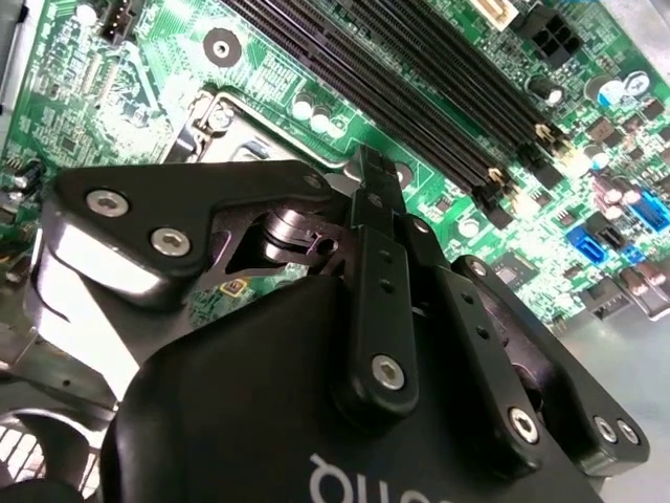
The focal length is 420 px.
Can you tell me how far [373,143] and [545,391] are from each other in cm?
9.7

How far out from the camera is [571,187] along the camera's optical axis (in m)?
0.161

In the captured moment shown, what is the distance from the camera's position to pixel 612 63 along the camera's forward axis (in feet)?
0.432

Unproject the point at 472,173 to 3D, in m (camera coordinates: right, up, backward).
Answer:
(0.051, 0.028, -0.151)

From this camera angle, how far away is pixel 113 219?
7.2cm

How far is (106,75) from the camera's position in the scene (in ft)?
0.454

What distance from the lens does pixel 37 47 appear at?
133 millimetres

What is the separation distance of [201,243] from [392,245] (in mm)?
49

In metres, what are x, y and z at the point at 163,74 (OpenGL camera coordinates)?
(-0.057, 0.059, -0.138)

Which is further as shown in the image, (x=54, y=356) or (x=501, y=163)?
(x=54, y=356)

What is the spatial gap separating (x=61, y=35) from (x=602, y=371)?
0.272 meters

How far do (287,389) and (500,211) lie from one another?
0.356 ft

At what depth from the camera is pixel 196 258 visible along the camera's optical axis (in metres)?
0.075

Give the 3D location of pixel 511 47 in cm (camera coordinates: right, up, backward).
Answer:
(5.7, 6.4, -13.0)

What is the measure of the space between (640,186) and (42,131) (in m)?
0.225

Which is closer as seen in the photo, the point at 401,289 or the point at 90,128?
the point at 401,289

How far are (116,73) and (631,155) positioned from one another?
0.602ft

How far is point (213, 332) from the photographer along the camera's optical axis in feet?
0.225

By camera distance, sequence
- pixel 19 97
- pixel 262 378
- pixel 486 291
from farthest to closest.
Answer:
pixel 19 97
pixel 486 291
pixel 262 378

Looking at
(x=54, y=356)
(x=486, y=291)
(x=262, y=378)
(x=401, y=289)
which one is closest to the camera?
(x=262, y=378)

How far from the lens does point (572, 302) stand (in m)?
0.197

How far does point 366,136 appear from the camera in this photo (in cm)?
15.0

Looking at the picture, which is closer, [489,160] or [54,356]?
[489,160]
